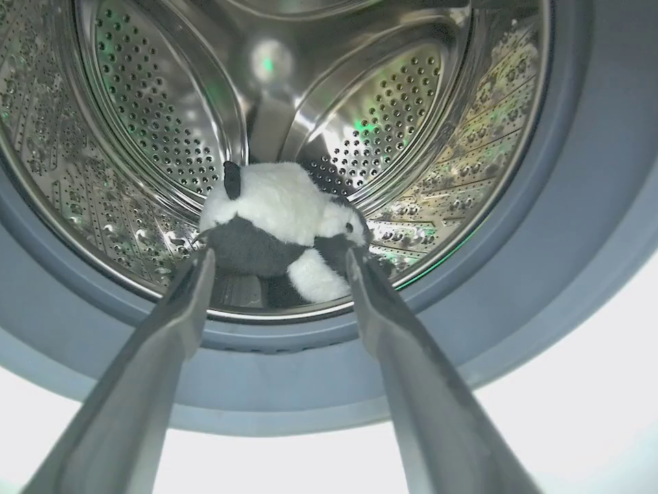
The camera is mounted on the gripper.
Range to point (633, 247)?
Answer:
14.5 cm
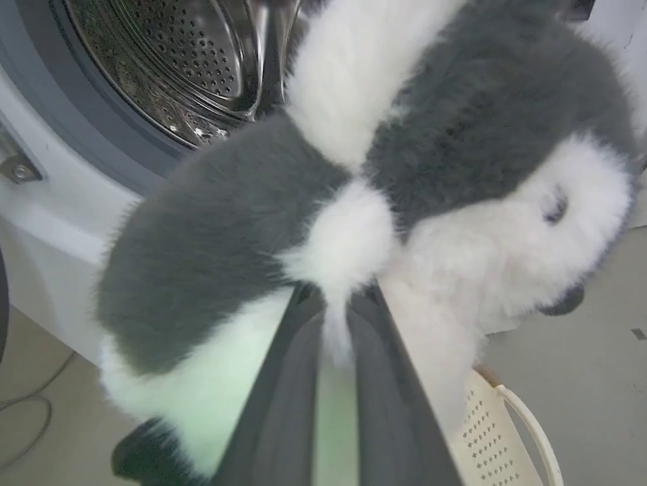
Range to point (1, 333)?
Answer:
26.7 cm
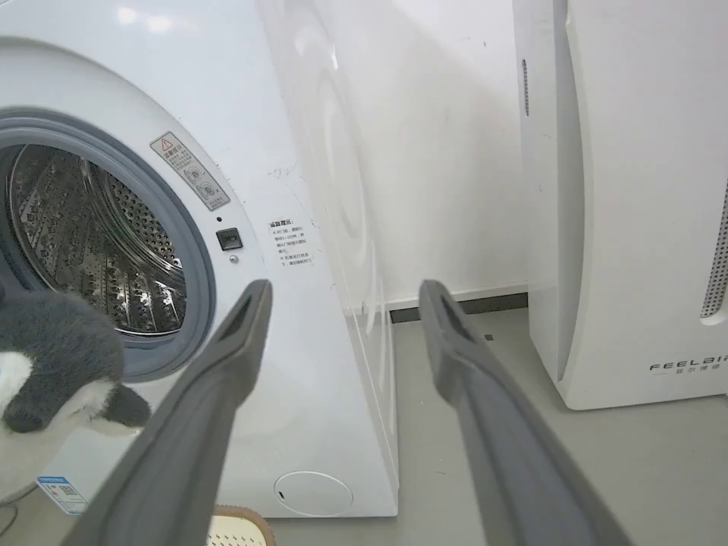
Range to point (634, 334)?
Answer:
56.4 cm
